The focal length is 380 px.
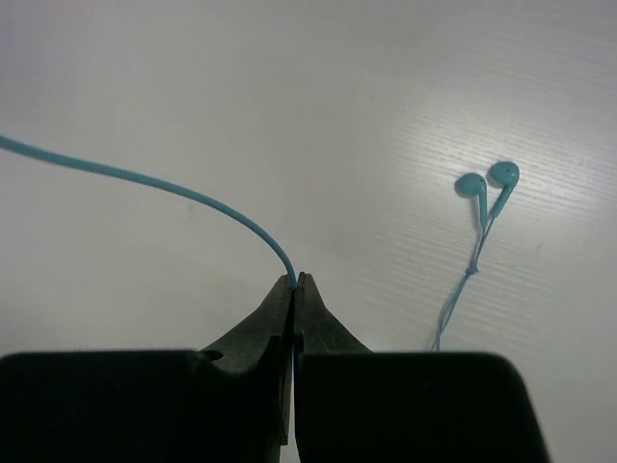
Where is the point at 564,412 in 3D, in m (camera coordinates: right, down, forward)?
(0.162, 0.113, 0.240)

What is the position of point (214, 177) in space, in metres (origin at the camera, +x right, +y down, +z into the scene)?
(-0.072, -0.042, 0.287)

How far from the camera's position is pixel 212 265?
28.6 centimetres

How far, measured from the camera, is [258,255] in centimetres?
27.9

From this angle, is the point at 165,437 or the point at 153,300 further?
the point at 153,300

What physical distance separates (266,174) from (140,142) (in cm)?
10.8

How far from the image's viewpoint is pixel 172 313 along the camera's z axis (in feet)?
0.953

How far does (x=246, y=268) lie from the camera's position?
281mm

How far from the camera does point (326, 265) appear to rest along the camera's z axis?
0.885 ft

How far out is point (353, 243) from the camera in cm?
26.7

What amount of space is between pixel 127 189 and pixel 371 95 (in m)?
0.200

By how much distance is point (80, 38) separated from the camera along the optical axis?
12.24 inches

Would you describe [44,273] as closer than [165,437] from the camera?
No

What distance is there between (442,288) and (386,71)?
15.5cm

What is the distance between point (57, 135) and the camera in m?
0.313

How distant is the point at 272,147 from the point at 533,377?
23.5 cm

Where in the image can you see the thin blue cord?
(145,177)

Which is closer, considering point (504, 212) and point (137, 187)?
point (504, 212)
